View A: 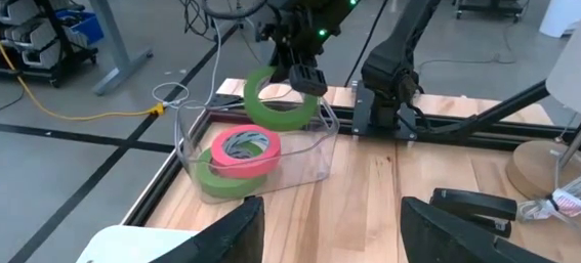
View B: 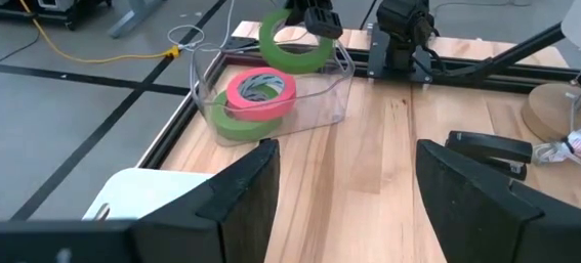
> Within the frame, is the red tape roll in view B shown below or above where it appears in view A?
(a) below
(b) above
b
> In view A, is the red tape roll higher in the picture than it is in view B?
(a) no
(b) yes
a
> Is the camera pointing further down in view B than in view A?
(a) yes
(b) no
a
